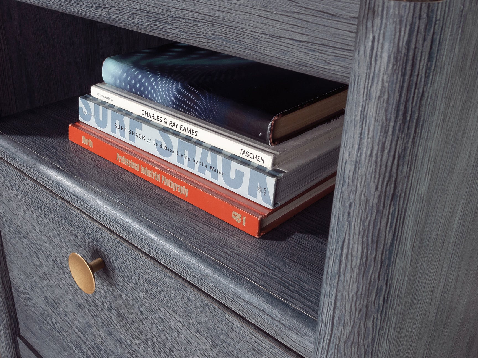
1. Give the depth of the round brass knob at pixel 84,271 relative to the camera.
about 31.0 in
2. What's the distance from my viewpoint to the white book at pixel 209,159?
about 29.3 in
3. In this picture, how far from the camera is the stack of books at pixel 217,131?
about 29.1 in
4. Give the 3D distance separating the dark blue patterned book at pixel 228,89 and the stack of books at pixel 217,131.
about 2.0 in
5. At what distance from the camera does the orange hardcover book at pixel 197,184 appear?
about 29.6 in
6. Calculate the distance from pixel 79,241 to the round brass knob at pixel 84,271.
about 1.6 in
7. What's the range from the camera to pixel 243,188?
about 28.4 in
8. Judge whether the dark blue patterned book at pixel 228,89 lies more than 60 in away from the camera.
nope
